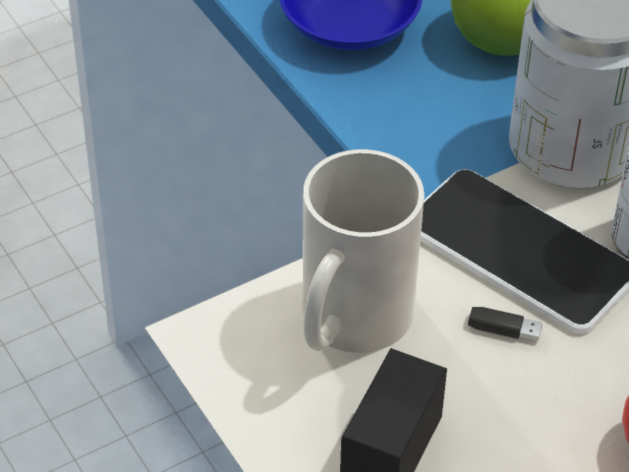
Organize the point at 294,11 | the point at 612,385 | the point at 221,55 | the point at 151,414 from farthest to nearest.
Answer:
the point at 151,414, the point at 221,55, the point at 294,11, the point at 612,385

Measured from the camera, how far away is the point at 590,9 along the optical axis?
1.069 m

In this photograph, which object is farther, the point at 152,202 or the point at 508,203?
the point at 152,202

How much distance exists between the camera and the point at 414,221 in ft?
3.236

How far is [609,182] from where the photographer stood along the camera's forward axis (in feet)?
3.747

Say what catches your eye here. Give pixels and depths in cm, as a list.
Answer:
- mug (360,263): 99.0 cm
- plug (504,324): 105.5 cm

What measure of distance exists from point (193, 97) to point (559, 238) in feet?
2.204

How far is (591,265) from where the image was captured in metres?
1.089

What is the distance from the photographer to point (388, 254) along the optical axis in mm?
989

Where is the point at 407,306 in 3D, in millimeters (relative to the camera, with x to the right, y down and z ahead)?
(56, 42, 1041)

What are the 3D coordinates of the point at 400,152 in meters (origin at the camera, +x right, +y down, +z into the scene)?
(0.058, -0.056, 1.168)

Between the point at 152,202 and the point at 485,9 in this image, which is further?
the point at 152,202

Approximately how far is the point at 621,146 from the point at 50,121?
1.146 meters

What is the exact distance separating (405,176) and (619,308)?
0.557 ft

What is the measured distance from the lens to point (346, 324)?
1033mm

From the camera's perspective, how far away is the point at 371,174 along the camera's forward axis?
1031mm

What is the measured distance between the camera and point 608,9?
106.9 centimetres

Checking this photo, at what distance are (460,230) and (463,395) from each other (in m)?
0.126
